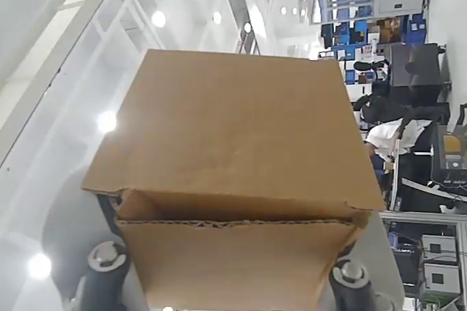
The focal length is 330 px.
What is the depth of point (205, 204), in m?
0.09
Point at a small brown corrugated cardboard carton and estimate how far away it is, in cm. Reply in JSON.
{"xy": [236, 172], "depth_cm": 9.2}
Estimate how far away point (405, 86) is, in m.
3.99
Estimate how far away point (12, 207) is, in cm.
367.5
